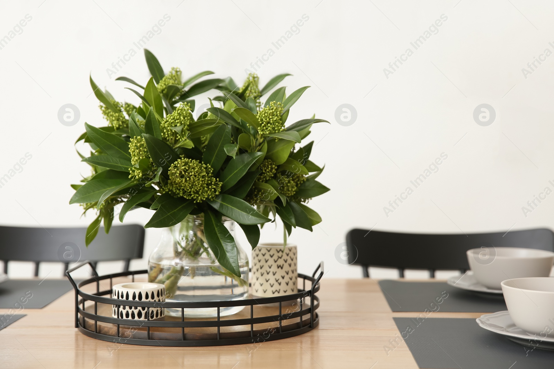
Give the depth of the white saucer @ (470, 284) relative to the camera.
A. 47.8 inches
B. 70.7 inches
A
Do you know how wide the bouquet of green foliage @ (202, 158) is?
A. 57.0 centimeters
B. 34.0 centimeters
B
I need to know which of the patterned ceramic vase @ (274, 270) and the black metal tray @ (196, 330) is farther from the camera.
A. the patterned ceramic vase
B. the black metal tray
A
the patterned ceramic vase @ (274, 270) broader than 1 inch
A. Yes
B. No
A
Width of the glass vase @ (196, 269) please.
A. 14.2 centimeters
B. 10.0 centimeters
A
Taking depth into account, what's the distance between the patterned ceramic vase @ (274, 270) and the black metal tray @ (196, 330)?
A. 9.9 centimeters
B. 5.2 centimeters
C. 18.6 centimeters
C
